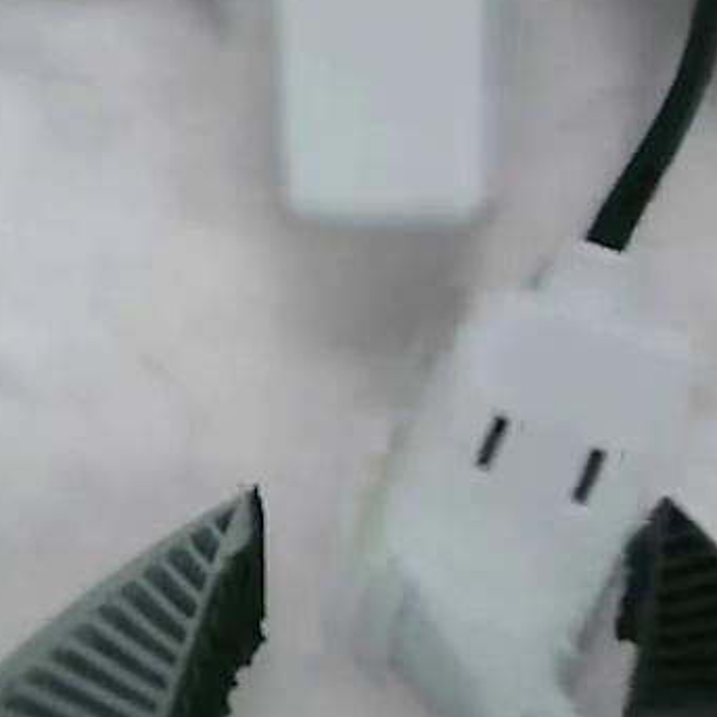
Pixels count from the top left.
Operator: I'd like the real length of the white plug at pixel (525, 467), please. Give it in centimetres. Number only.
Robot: 5.9
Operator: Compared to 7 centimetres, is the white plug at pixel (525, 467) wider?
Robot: No
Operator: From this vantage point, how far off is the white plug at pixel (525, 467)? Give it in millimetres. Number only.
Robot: 111
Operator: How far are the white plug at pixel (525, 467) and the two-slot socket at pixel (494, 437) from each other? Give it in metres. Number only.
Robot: 0.005
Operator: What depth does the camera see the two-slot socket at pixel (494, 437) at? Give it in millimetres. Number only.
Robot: 111
